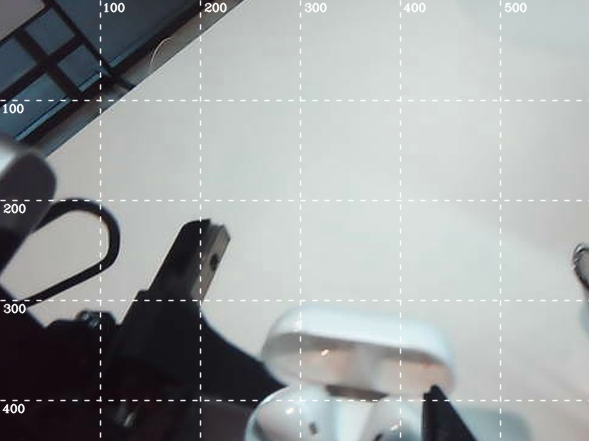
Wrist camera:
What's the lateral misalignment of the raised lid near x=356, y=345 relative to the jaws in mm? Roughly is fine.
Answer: right: 6 millimeters
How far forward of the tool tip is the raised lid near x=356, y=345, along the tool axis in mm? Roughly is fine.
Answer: about 23 millimeters
